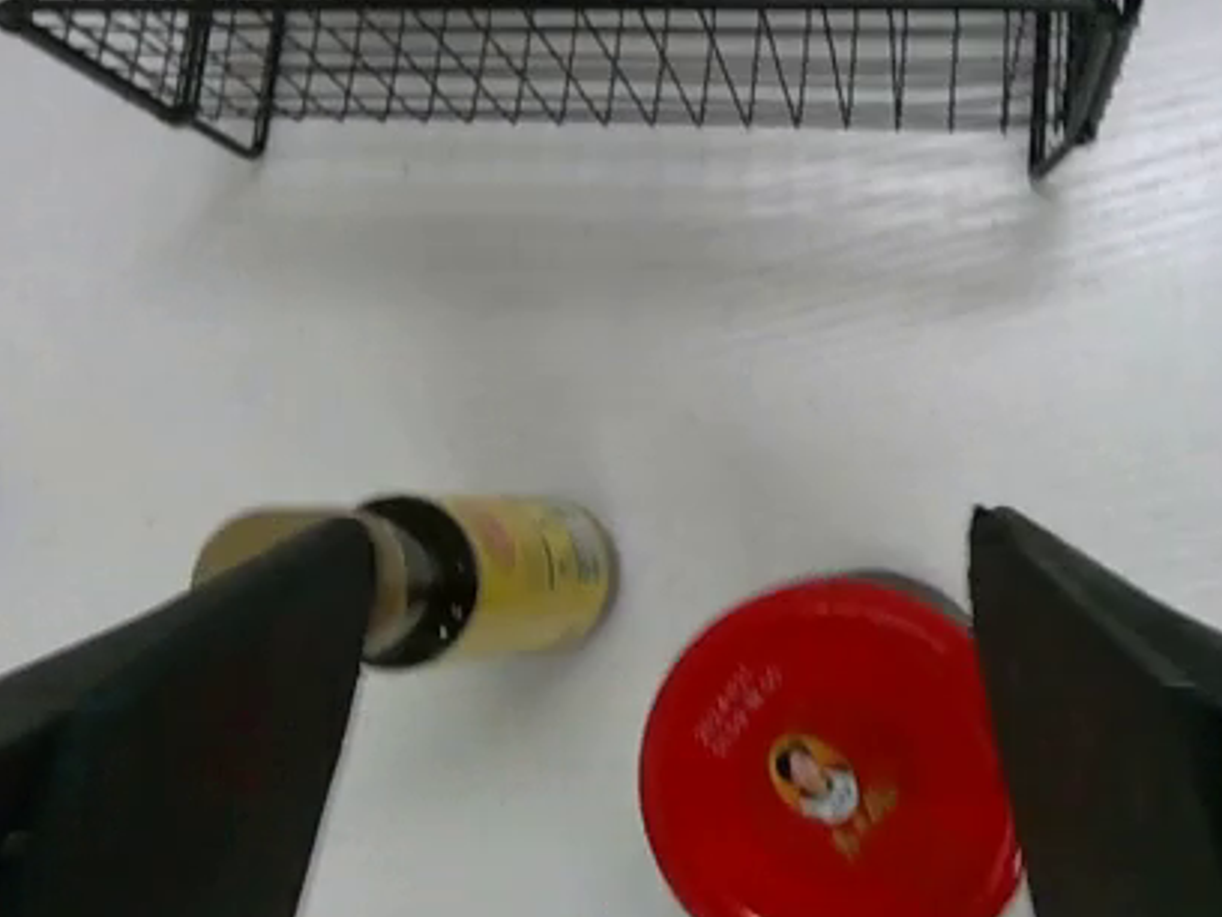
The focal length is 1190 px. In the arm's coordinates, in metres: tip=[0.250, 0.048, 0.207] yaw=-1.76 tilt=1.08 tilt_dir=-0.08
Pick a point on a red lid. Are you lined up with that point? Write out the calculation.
Red lid: pixel (819, 786)
Going straight down, the gripper lands at: (826, 579)
Error right in the image ≈ 0.012 m
Error up in the image ≈ -0.037 m
Image right, in the arm's axes = (cos(yaw), sin(yaw)) = (cos(-1.76), sin(-1.76)) = (-0.188, -0.982)
Image up, in the arm's axes = (-sin(yaw), cos(yaw)) = (0.982, -0.188)
Move = error right × image right + error up × image up = 0.012 × (-0.188, -0.982) + (-0.037) × (0.982, -0.188) = (-0.039, -0.005) m
Goal = tip + move = (0.250, 0.048) + (-0.039, -0.005) = (0.211, 0.043) m
Distance to move = √((-0.039)² + (-0.005)²) = 0.039 m
Lined up (within 0.02 m)? 0.039 ≥ 0.02, so no
